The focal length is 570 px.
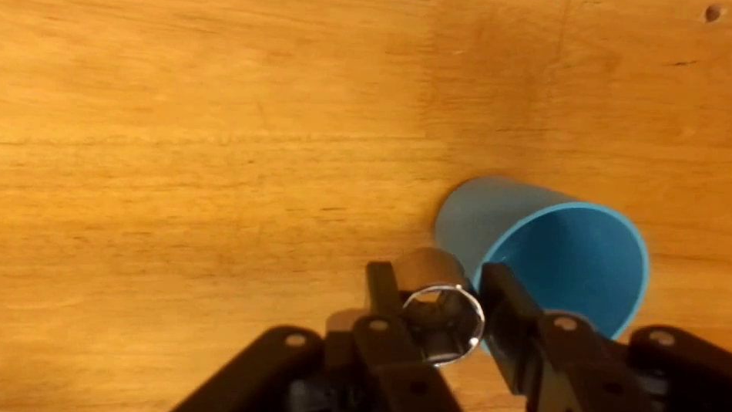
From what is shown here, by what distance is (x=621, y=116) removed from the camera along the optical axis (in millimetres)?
305

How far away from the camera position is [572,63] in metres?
0.290

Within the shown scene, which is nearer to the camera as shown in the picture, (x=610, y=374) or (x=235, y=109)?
(x=610, y=374)

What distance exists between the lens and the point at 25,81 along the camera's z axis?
0.246m

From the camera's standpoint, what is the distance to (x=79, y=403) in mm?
298

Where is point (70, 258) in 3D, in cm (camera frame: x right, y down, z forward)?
(-14.6, 2.6, 27.2)

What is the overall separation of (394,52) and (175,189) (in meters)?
0.124

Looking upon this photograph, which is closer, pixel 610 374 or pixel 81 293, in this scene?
pixel 610 374

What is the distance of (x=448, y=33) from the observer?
27.4 cm

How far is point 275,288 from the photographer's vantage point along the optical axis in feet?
0.976

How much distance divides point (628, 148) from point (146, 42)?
24.8cm

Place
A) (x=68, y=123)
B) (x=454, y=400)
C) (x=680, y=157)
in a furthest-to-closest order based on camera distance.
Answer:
1. (x=680, y=157)
2. (x=68, y=123)
3. (x=454, y=400)

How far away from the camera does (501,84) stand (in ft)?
0.941

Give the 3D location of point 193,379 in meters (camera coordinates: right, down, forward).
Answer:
(-0.096, 0.096, 0.306)

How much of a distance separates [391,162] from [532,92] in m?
0.078

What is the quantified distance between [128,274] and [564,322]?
224 mm

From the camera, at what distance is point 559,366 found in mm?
109

